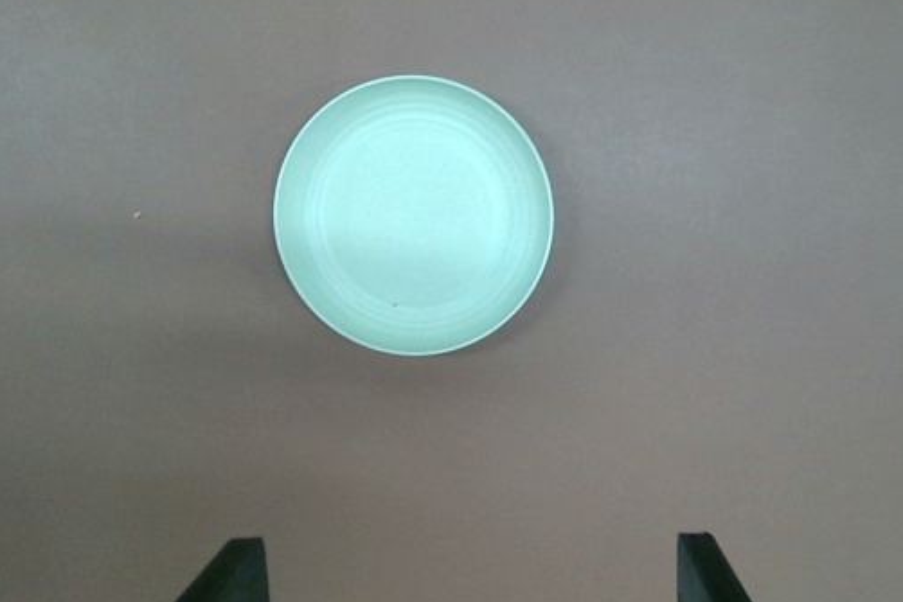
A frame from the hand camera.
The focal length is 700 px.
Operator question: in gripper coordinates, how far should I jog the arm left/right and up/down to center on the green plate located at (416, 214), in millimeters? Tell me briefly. Move 70mm left and 78mm up.
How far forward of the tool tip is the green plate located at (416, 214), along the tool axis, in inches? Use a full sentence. The remaining forward travel before the fingers are even with the green plate located at (416, 214) is 16.9in.
